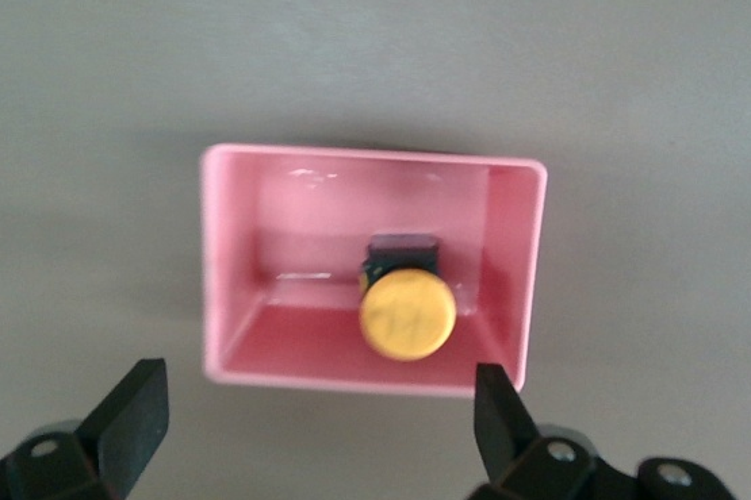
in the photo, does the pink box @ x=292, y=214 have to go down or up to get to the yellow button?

down

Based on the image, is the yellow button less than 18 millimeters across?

no

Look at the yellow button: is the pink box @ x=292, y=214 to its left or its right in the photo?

left

